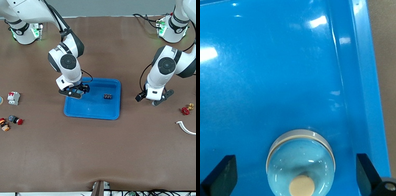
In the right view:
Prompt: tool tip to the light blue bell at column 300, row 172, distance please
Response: I'd put it at 12 millimetres.

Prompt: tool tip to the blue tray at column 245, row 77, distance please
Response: I'd put it at 84 millimetres.

